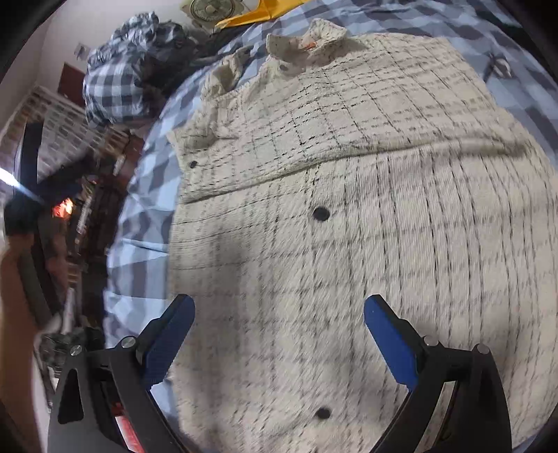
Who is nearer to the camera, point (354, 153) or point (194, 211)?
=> Point (354, 153).
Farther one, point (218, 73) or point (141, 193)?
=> Point (141, 193).
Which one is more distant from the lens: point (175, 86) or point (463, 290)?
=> Point (175, 86).
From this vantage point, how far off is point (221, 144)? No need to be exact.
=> Approx. 417 mm.
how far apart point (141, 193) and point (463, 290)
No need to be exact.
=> Approx. 795 mm.
